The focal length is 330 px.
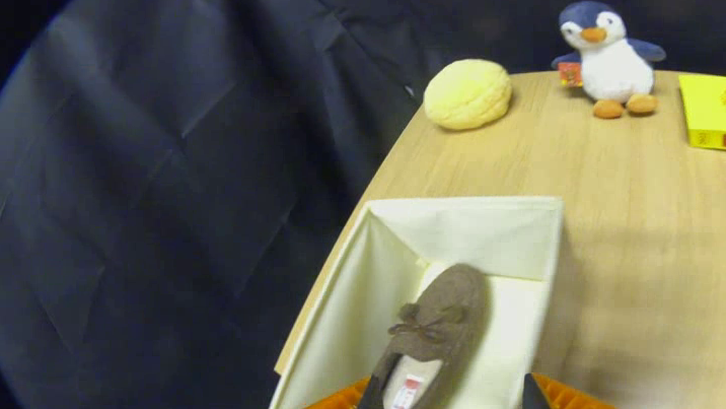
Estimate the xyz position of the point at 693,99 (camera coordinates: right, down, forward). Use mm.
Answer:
(461, -213, 287)

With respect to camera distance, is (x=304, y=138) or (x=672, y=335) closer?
(x=672, y=335)

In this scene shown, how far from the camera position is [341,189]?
1096 mm

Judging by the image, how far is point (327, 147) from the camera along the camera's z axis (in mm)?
1051

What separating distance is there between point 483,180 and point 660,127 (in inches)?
12.18

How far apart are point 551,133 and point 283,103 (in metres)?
0.731

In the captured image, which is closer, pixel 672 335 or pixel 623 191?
pixel 672 335

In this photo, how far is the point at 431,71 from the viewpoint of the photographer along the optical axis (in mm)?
1000

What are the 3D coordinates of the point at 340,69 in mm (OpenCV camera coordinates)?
(-92, -473, 949)

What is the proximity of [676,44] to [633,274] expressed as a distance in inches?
23.15

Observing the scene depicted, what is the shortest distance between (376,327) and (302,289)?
69.7cm

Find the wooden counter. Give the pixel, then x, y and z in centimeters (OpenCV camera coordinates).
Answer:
(700, 275), at (34.2, 7.2, 20.3)

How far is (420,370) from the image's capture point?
0.295m

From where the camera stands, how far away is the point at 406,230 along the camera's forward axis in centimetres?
33.3

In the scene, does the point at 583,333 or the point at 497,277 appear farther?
the point at 497,277

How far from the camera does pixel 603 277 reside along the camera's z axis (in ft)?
0.924

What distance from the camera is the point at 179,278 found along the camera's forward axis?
0.739 meters

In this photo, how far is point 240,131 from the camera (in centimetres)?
84.5
